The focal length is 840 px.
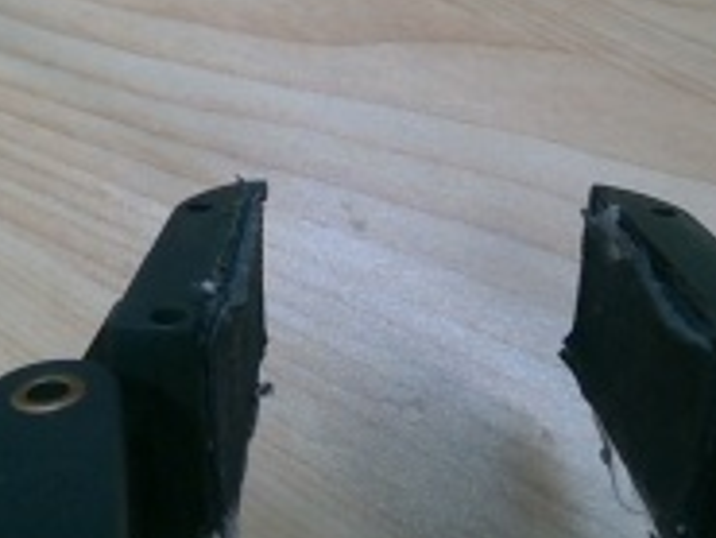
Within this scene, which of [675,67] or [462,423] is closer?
[462,423]

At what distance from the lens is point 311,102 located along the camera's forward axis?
15.8 cm

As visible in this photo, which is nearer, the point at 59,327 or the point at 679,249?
the point at 679,249

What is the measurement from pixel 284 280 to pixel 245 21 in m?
0.061

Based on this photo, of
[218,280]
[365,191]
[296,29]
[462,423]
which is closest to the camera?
[218,280]

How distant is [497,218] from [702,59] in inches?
2.15

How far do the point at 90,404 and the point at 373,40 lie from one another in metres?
0.114

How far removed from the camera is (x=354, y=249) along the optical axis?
141 millimetres

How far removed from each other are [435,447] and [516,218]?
0.042m

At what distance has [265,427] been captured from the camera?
0.127m

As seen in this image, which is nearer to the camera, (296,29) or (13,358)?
(13,358)

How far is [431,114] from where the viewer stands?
15.5 cm

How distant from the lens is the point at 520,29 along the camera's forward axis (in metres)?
0.164

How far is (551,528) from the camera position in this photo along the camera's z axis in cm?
11.8

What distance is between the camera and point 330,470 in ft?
0.406

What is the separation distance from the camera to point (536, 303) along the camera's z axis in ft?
0.443

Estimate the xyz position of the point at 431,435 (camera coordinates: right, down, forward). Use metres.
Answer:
(0.011, 0.024, 0.126)

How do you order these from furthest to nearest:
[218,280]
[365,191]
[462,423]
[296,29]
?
1. [296,29]
2. [365,191]
3. [462,423]
4. [218,280]

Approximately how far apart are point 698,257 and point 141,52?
0.121 m

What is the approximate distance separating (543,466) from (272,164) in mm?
69

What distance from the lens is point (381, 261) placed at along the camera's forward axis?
0.460 feet

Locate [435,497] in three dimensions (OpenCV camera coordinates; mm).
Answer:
(11, 32, 121)

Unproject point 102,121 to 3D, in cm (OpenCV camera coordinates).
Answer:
(-4.8, -2.8, 15.7)
